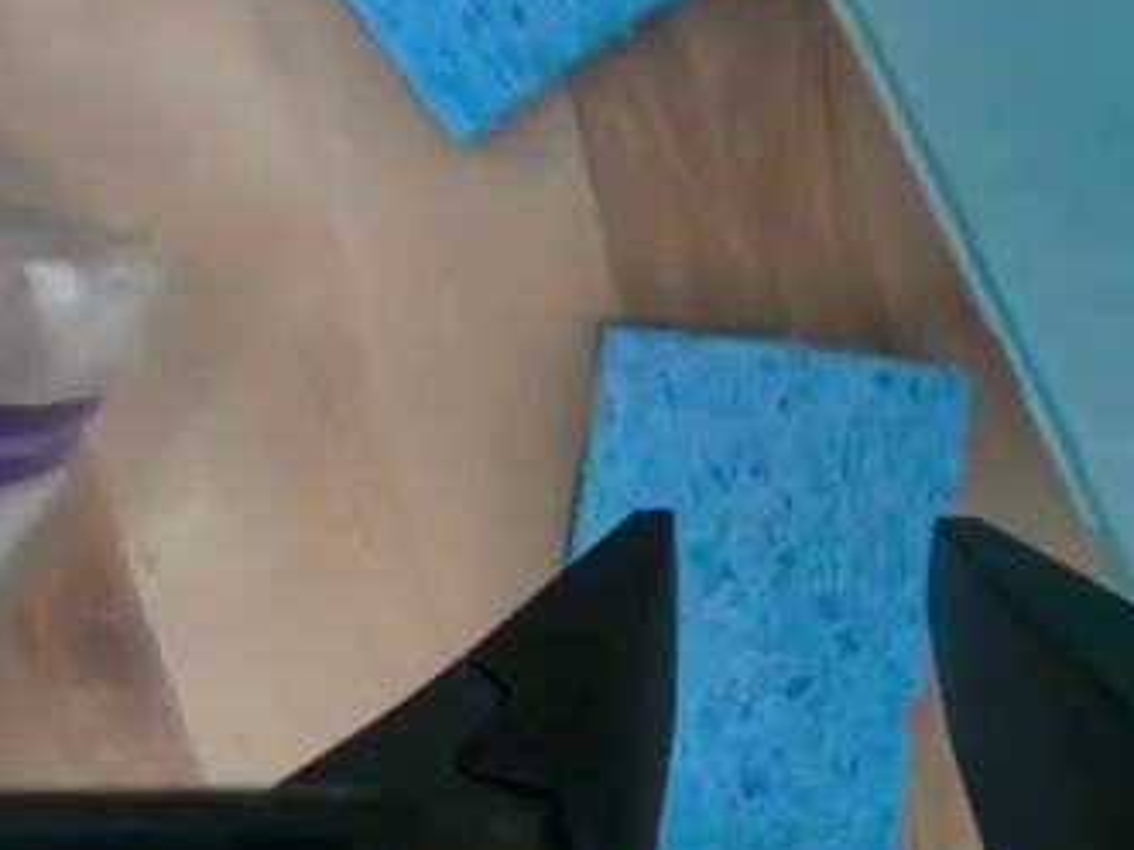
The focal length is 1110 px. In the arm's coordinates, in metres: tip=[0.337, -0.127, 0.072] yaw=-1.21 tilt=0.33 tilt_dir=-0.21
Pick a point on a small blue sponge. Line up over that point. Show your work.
Small blue sponge: pixel (772, 553)
Where the gripper would land: (704, 463)
Offset right in the image ≈ 0.011 m
Offset up in the image ≈ -0.015 m
Image right, in the arm's axes = (cos(yaw), sin(yaw)) = (cos(-1.21), sin(-1.21)) = (0.353, -0.936)
Image up, in the arm's axes = (-sin(yaw), cos(yaw)) = (0.936, 0.353)
Move = offset right · image right + offset up · image up = 0.011 · (0.353, -0.936) + (-0.015) · (0.936, 0.353) = (-0.010, -0.016) m
Target = tip + move = (0.337, -0.127) + (-0.010, -0.016) = (0.327, -0.143) m
Distance to move = √((-0.010)² + (-0.016)²) = 0.019 m
Lined up before the move (within 0.02 m)? 0.019 < 0.02, so yes
